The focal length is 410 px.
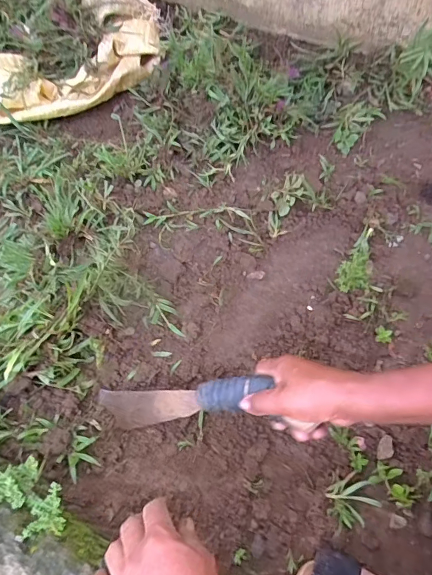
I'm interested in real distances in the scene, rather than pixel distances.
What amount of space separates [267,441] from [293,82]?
1.935 feet

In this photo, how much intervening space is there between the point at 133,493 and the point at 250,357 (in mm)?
220

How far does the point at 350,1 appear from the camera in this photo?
0.660m

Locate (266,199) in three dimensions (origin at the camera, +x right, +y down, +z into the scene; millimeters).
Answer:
(82, -143, 660)

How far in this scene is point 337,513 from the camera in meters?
0.468

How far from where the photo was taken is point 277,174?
70.2cm

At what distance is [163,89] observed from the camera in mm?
750

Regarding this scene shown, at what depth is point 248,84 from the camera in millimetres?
638

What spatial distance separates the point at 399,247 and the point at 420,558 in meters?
0.400

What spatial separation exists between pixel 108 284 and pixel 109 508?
0.280 meters

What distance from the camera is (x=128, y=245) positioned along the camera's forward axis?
645 millimetres

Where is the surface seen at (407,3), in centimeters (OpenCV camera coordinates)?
(30.2, -44.9, 64.0)

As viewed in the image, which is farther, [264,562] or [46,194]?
[46,194]

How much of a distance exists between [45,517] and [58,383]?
16.8 centimetres

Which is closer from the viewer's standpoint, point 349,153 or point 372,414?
point 372,414

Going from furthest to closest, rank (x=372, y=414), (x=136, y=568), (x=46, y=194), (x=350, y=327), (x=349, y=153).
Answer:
1. (x=349, y=153)
2. (x=46, y=194)
3. (x=350, y=327)
4. (x=372, y=414)
5. (x=136, y=568)

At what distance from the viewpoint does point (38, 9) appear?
75.3 centimetres

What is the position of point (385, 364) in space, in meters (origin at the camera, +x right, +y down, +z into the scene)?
(0.226, 0.103, 0.558)

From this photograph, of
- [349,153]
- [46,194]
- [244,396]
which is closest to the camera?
[244,396]

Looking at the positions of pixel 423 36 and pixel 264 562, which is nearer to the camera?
pixel 264 562

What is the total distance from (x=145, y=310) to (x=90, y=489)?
234 mm

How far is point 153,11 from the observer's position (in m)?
0.737

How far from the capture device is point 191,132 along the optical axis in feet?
2.278
